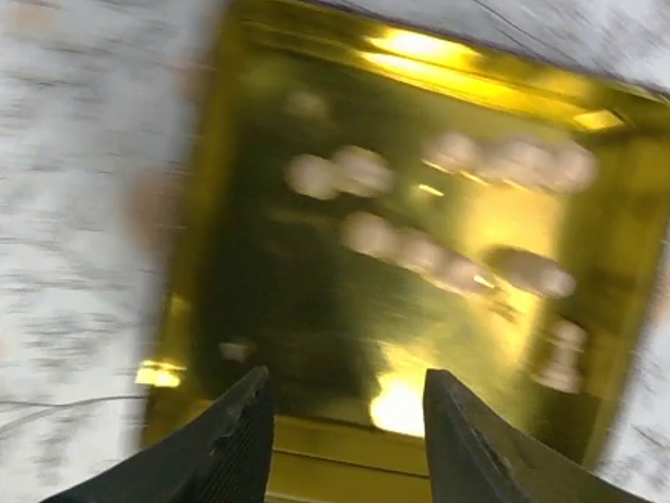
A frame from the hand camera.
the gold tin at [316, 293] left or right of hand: left
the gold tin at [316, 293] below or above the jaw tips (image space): above
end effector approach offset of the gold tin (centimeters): 9.9
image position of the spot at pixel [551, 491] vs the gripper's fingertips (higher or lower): lower
